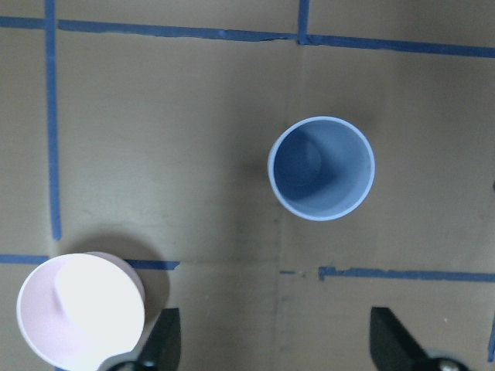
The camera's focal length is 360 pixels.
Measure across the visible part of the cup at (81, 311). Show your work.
Actual span: about 11.7 cm
Opposite edges: (16, 311), (144, 311)
Apparent span = 144 - 16 = 128 px
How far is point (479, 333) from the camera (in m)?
0.405
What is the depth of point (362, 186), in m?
0.278
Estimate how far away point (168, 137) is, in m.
0.368
